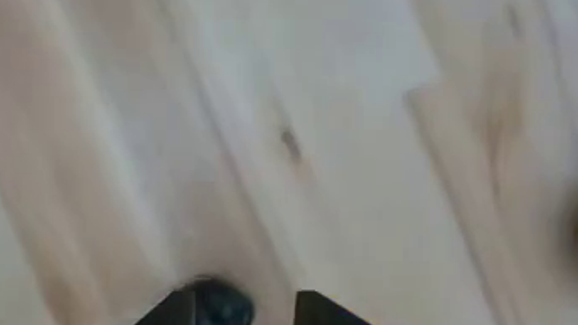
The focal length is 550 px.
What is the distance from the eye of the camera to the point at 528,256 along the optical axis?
244mm

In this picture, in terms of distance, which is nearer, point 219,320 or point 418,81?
point 219,320

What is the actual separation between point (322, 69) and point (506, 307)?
0.123 meters

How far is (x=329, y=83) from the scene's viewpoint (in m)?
0.217

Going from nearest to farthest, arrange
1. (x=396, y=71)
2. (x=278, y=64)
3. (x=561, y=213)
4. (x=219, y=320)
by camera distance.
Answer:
(x=219, y=320) → (x=278, y=64) → (x=396, y=71) → (x=561, y=213)

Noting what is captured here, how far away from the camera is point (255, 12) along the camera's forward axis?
8.19 inches

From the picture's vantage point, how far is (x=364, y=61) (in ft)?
0.736

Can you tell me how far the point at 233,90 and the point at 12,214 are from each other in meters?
0.088

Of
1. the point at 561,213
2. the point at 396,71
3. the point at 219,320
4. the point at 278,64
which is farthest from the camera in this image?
the point at 561,213

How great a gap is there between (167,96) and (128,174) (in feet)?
0.101

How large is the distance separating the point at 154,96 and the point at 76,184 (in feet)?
0.134

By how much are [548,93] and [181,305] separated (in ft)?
0.718

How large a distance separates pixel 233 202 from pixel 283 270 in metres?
0.031

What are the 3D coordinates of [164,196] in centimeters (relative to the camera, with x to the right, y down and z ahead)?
(-4.3, 1.2, 18.4)

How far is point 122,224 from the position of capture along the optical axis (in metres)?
0.177

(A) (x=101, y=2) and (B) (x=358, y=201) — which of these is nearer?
(A) (x=101, y=2)

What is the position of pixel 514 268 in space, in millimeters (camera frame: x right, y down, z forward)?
(92, 45, 241)

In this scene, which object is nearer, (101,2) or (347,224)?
(101,2)

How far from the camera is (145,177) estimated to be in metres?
0.182

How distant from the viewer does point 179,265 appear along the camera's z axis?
0.183 meters

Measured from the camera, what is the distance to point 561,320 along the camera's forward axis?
247mm

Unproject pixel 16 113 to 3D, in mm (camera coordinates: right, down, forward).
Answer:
(-89, -16, 168)

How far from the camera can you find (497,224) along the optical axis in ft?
0.787
